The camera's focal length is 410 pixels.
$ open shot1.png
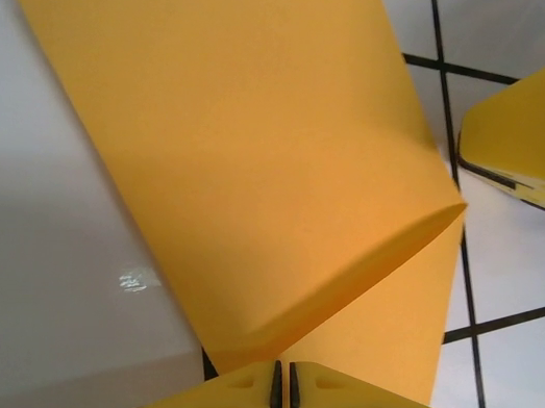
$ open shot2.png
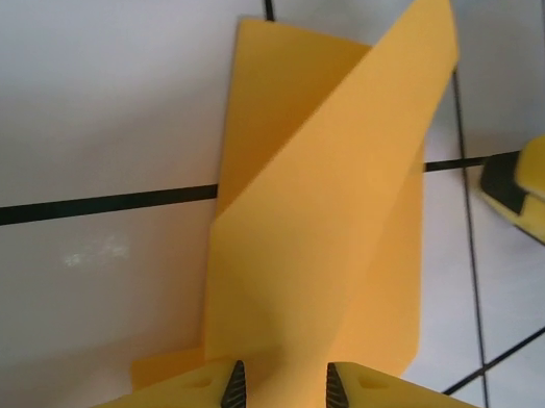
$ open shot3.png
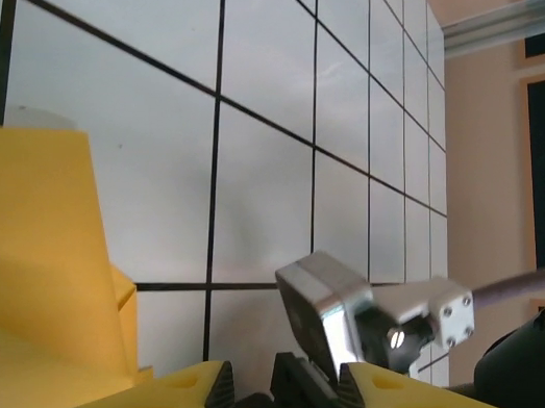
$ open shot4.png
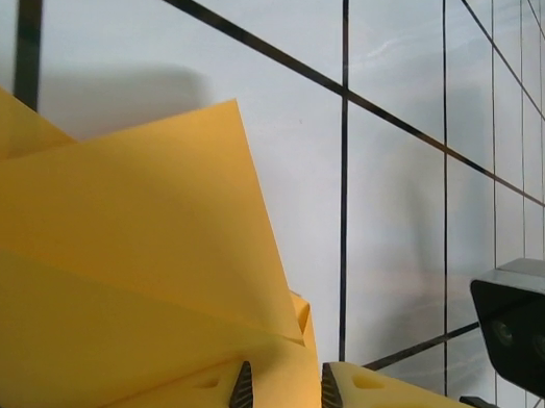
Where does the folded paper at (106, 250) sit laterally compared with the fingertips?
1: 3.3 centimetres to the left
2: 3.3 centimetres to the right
1
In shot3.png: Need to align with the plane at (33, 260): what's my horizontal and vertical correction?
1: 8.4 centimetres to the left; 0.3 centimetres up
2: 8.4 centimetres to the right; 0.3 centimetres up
1
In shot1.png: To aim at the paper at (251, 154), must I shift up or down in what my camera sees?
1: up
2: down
1
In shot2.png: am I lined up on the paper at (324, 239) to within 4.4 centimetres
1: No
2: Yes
2
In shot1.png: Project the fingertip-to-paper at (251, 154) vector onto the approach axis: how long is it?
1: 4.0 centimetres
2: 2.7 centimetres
1
